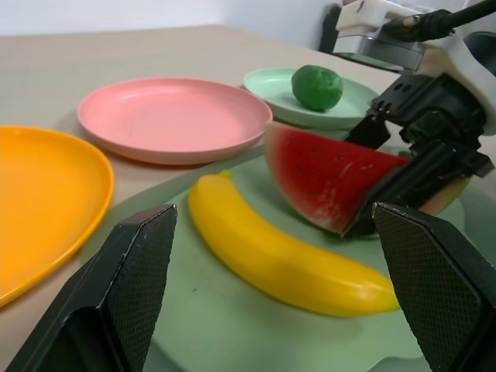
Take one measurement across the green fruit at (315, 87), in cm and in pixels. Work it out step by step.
Physical size ≈ 6.8 cm
Opposite edges: (291, 80), (341, 96)
Apparent size = √((341 − 291)² + (96 − 80)²) = 52 px
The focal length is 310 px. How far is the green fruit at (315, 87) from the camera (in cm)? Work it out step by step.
Depth = focal length × physical size ÷ apparent size = 310 × 6.8 ÷ 52 = 40.5 cm
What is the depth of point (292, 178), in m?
0.201
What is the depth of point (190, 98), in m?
0.400
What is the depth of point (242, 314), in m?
0.154
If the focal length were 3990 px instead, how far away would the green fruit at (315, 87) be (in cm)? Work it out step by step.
Depth = focal length × physical size ÷ apparent size = 3990 × 6.8 ÷ 52 = 521.8 cm
